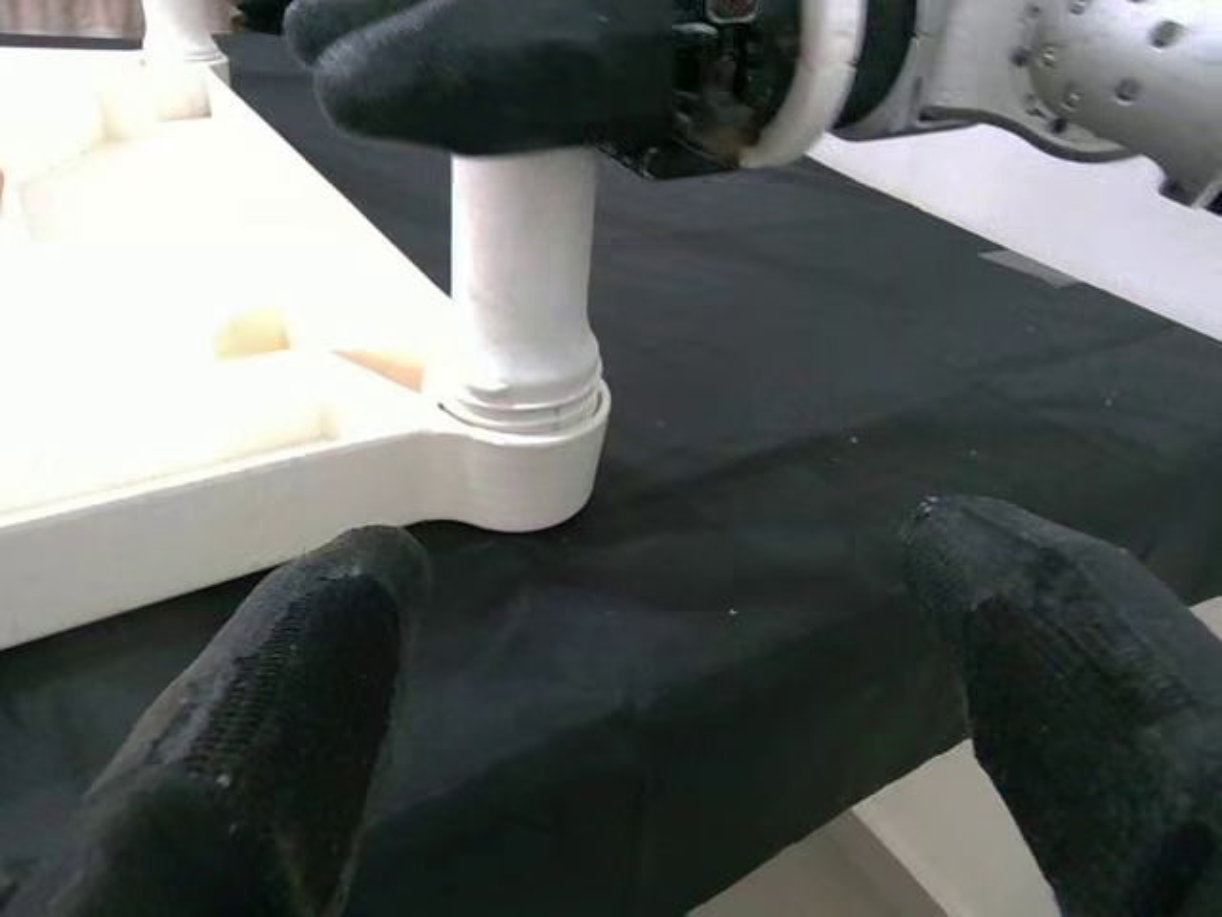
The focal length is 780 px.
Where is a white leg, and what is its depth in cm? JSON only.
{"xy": [524, 367], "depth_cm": 21.9}
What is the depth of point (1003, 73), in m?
0.190
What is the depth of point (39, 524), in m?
0.175
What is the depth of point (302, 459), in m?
0.201
